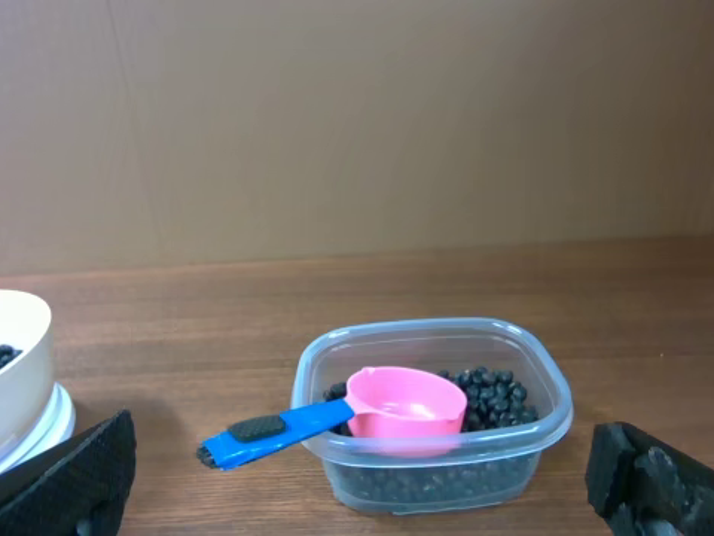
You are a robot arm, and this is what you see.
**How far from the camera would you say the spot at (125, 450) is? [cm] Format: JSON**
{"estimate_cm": 9.3}

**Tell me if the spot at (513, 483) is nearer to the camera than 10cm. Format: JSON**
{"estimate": false}

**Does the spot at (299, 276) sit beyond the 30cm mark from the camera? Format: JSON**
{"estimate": true}

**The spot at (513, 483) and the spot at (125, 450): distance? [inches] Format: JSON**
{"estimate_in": 9.5}

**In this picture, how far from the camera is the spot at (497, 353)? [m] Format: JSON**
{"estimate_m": 0.338}

